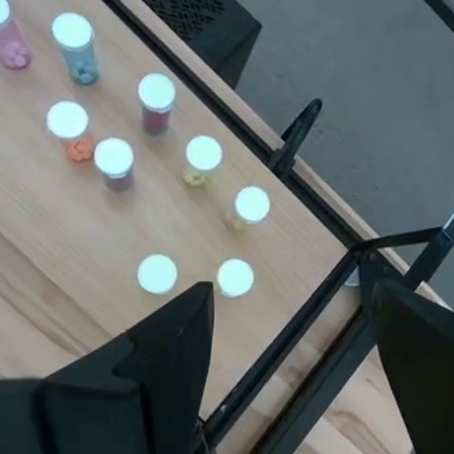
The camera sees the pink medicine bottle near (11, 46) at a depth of 31 cm.
